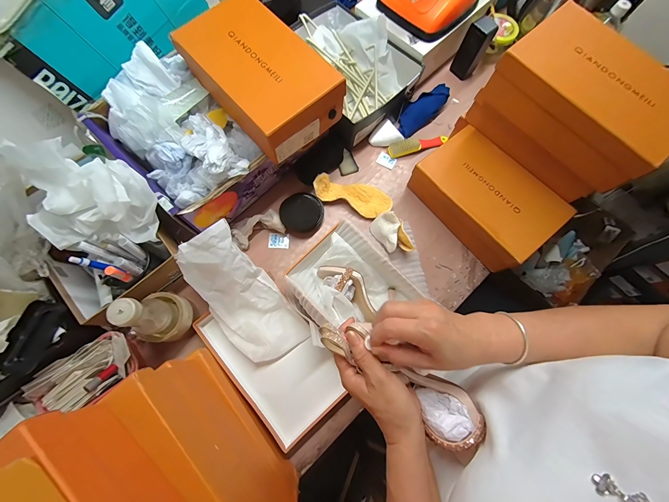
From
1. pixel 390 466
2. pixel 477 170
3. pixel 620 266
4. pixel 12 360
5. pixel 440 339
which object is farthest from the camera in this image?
pixel 620 266

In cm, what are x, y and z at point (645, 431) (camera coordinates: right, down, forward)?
(20.0, 11.6, 18.1)

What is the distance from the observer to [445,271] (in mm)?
633

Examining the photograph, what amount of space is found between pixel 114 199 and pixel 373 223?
0.480m

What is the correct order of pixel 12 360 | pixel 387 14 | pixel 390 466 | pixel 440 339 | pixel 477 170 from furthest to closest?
1. pixel 387 14
2. pixel 477 170
3. pixel 12 360
4. pixel 390 466
5. pixel 440 339

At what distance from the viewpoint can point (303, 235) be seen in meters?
0.644

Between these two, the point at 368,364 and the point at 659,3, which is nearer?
the point at 368,364

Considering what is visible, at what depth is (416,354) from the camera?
28.7 cm

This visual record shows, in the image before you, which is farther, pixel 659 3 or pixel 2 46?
pixel 659 3

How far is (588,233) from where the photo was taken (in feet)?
3.526

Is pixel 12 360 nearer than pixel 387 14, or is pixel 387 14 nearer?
pixel 12 360

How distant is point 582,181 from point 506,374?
16.35 inches

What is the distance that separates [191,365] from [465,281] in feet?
1.835

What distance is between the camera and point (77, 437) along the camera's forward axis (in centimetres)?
25.0

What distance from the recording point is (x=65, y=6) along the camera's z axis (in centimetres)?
45.9

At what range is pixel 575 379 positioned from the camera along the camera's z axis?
0.237 metres

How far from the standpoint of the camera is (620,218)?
3.198 feet

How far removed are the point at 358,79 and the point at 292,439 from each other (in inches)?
32.89

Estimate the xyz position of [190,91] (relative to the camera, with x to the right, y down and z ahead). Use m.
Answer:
(-0.292, -0.323, 0.570)

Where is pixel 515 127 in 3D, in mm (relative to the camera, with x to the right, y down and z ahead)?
(347, -237, 539)

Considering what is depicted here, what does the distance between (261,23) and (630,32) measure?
0.890 meters

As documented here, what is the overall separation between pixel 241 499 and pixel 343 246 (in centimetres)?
40.0

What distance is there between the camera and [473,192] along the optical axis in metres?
0.586
